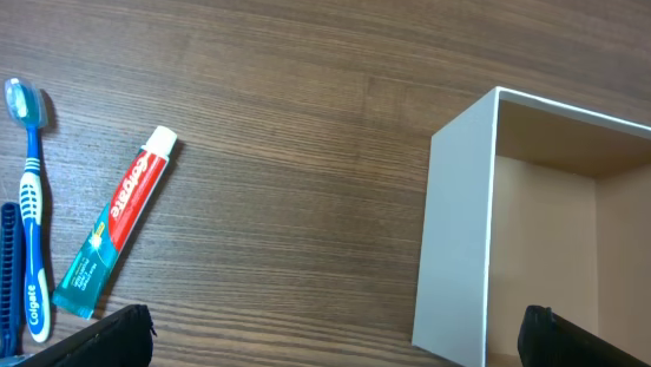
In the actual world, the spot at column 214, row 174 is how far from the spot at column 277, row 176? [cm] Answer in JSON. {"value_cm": 5.1}
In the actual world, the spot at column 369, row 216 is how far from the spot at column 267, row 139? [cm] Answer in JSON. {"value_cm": 10.9}
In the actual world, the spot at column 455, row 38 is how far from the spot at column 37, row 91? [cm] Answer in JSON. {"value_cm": 37.3}
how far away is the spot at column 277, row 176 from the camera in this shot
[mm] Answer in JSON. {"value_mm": 322}
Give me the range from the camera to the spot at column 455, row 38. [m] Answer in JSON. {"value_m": 0.391}
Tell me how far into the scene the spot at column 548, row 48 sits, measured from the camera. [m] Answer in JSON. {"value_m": 0.411}
